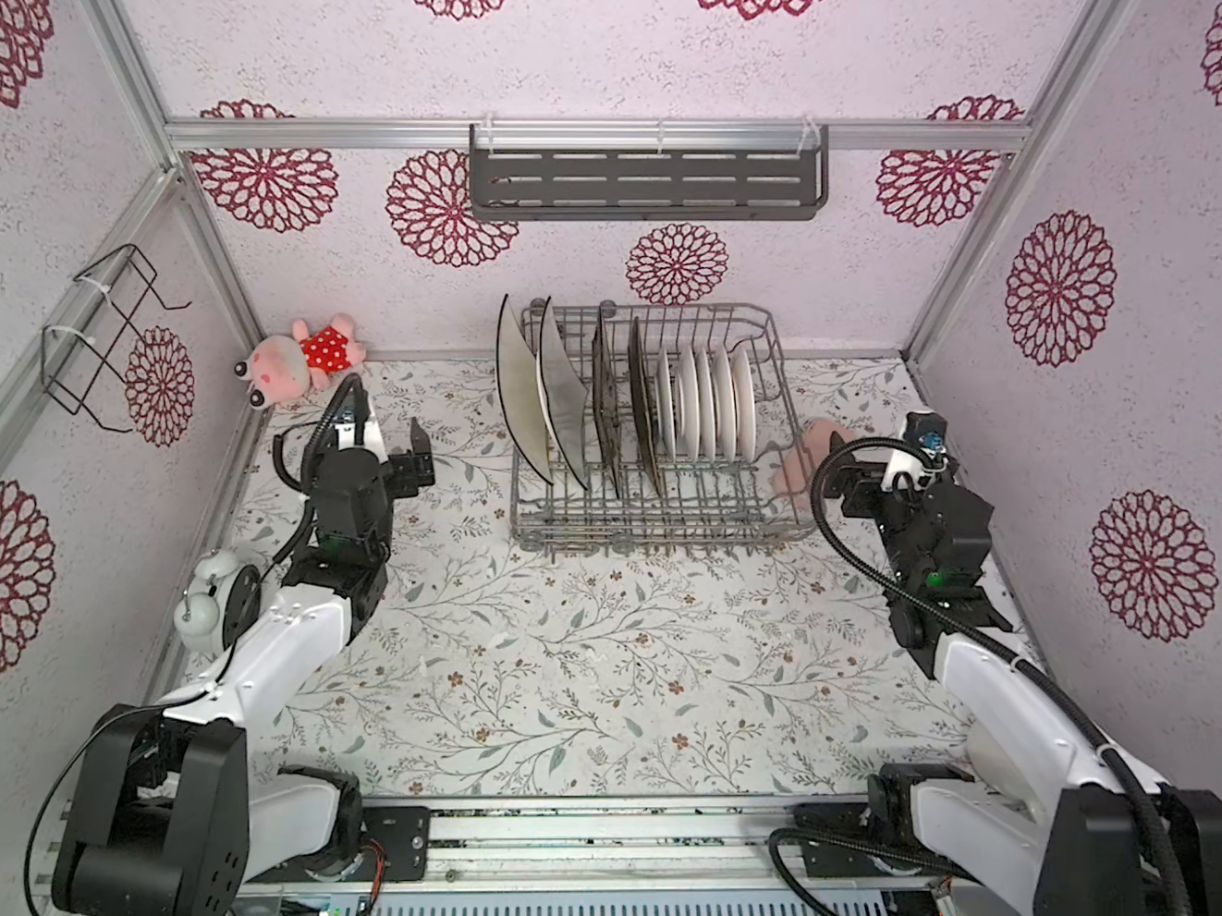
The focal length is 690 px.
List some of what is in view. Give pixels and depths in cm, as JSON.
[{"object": "pink pig plush toy", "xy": [280, 371], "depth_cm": 112.1}, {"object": "grey wire dish rack", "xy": [623, 442], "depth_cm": 109.7}]
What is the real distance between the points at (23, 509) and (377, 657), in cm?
42.5
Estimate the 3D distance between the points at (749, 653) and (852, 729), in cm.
14.4
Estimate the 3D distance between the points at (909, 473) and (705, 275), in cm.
55.9
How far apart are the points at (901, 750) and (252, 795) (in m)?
0.71
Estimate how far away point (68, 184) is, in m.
0.79
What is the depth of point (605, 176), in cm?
95.2
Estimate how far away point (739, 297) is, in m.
1.20
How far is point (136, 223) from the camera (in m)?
0.88
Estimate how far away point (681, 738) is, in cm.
82.9
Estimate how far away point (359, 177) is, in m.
1.01
